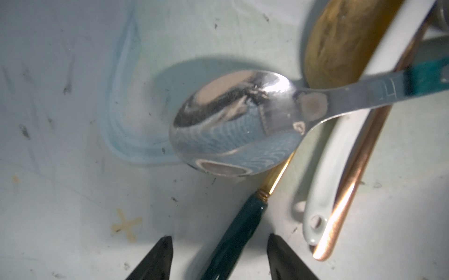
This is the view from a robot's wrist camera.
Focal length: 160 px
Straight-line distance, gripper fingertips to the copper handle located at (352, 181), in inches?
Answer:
My estimate: 3.0 inches.
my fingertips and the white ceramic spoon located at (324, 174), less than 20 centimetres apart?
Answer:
yes
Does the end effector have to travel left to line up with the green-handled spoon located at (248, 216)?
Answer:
no
